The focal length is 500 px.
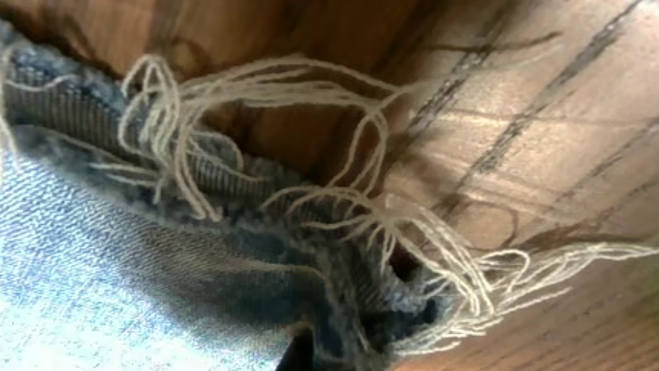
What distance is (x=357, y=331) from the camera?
83mm

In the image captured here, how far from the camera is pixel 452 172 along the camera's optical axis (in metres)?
0.064

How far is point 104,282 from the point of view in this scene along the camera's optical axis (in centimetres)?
8.2

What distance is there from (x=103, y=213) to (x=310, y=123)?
0.033 meters

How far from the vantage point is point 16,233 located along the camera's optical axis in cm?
7.3

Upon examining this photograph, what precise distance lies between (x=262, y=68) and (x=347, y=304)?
4.2 centimetres

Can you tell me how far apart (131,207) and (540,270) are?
6.1cm

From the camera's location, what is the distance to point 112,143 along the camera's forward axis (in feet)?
0.206

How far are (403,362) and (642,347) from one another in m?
0.044

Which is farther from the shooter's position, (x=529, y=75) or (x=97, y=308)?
(x=97, y=308)

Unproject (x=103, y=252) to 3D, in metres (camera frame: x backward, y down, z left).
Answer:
(-0.076, 0.010, 0.035)

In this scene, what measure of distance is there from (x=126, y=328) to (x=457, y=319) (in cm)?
6.1

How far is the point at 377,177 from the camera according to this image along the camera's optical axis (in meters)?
0.066

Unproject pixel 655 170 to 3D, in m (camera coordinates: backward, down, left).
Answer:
(-0.062, -0.002, -0.041)

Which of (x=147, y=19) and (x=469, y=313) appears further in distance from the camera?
(x=469, y=313)

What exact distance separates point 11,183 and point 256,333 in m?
0.048

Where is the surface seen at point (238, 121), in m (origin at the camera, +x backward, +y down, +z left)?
(-0.061, -0.008, 0.011)

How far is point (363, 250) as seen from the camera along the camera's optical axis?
0.075 m

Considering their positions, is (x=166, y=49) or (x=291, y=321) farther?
(x=291, y=321)

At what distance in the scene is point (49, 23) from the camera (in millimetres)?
53

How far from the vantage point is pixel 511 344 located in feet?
0.304
